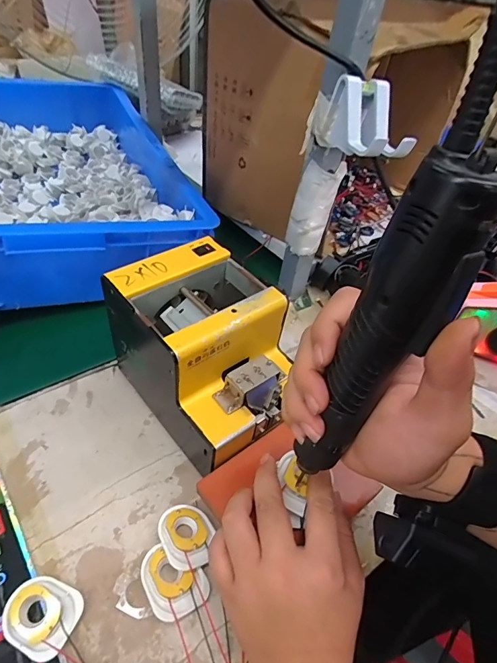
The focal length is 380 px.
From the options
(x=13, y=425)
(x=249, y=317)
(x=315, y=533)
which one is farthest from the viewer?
(x=13, y=425)

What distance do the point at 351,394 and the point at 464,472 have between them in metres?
0.095

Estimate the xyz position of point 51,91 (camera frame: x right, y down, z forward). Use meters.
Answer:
(-0.406, -0.485, 0.810)

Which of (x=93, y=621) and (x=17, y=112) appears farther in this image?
(x=17, y=112)

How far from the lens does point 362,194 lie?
731 mm

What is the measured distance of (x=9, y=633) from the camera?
25.4cm

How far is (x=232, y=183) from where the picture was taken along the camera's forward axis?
64.5 cm

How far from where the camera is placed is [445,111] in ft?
2.346

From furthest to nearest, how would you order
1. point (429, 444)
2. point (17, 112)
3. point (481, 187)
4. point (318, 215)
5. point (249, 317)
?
1. point (17, 112)
2. point (318, 215)
3. point (249, 317)
4. point (429, 444)
5. point (481, 187)

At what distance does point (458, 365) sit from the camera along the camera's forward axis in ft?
0.575

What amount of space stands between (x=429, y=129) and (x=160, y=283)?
24.92 inches

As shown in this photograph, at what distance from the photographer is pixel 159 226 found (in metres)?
0.492

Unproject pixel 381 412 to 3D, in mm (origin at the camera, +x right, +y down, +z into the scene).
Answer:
(76, 48, 226)

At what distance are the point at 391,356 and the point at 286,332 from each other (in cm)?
33.3

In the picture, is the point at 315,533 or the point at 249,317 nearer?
the point at 315,533

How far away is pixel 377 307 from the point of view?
0.619 feet

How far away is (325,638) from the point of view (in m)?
0.238

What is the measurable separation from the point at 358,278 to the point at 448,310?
0.402m

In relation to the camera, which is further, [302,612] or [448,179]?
[302,612]

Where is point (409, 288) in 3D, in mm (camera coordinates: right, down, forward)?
(70, -18, 179)

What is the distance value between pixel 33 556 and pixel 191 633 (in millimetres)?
151

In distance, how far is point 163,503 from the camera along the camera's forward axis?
34.8 centimetres

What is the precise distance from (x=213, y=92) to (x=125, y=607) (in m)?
0.645
